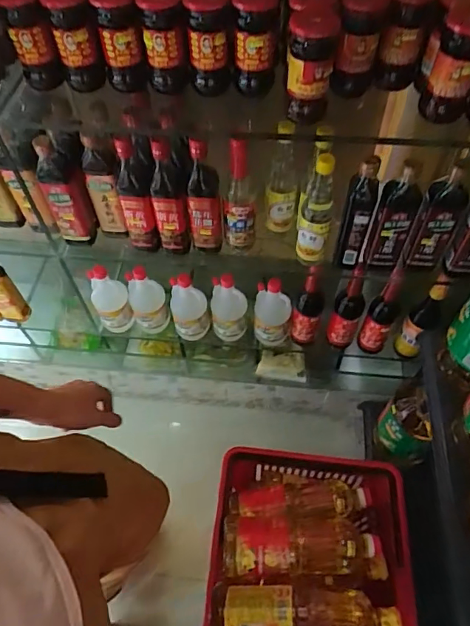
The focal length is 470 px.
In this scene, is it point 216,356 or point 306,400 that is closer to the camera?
point 216,356

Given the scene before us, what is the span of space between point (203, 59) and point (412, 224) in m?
0.455

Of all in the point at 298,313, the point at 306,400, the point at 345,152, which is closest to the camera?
the point at 345,152

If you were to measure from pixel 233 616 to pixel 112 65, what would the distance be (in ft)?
2.785

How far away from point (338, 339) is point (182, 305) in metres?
0.408

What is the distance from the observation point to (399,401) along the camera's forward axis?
1.168 m

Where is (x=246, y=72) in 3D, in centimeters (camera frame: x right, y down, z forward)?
(1.8, -37.3, 72.9)

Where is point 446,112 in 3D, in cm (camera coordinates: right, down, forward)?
(30.3, -28.7, 67.2)

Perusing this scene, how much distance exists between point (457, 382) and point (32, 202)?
971mm

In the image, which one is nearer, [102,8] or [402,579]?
[102,8]

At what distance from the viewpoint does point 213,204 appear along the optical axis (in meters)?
0.883

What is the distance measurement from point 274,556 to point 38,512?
374mm

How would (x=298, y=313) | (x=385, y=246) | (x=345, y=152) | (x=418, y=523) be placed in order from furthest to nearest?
(x=418, y=523) > (x=298, y=313) > (x=385, y=246) > (x=345, y=152)

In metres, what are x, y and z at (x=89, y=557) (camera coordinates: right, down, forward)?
(-0.180, 0.303, 0.581)

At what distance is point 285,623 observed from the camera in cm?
65.3

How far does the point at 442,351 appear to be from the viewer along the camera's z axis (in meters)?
1.032

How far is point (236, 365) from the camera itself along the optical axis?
1.386m

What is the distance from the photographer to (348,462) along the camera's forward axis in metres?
0.886

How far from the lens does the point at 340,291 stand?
41.72 inches

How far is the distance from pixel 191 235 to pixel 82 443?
46.2 centimetres

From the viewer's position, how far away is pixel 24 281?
5.424ft

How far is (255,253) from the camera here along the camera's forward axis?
55.92 inches

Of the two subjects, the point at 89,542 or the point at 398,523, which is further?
the point at 398,523
